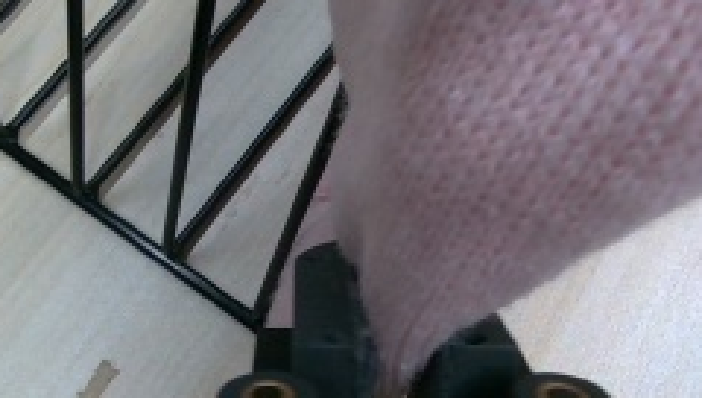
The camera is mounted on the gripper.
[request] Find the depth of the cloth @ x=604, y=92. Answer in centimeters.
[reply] That's 5.2 cm.
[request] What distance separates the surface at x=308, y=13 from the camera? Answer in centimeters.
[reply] 21.2 cm.
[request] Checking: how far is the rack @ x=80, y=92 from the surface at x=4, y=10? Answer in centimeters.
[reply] The distance is about 7.5 cm.
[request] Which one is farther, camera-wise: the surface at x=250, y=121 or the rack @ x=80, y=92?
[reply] Farther: the surface at x=250, y=121
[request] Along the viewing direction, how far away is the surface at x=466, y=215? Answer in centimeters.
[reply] Looks like 6.4 cm.
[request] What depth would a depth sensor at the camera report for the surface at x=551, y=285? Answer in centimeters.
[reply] 18.8 cm, roughly.
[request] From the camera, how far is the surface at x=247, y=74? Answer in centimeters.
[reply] It's about 20.4 cm away.
